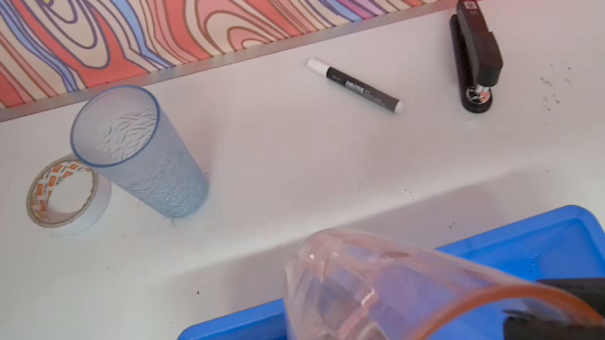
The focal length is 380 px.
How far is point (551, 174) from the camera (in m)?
0.44
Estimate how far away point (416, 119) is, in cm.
48.0
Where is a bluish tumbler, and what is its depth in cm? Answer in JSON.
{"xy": [126, 139], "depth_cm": 39.7}
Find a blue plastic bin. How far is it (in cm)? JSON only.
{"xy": [558, 244], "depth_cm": 35.3}
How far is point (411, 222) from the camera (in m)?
0.43
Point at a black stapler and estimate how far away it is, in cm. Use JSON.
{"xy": [477, 50], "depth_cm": 44.1}
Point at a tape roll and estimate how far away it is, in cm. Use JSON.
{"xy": [55, 218], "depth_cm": 46.8}
